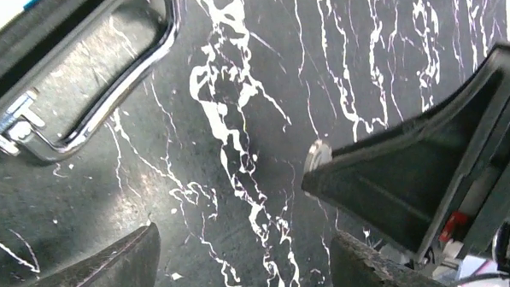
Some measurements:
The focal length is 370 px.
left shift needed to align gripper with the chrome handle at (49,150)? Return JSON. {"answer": true}
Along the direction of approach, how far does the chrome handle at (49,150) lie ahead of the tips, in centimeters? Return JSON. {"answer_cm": 3.8}
